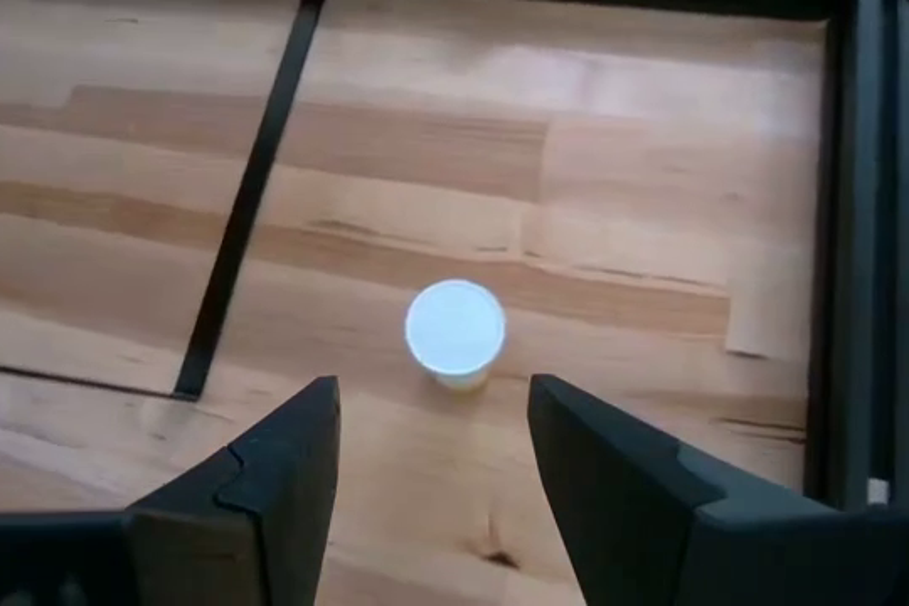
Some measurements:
Prompt: Could you estimate how far the yellow bottle is from the camera?
Options: 301 mm | 629 mm | 144 mm
Response: 144 mm

Prompt: How wide should I open the fingers to get around the yellow bottle?
Options: 40 mm | 26 mm | 61 mm
Response: 26 mm

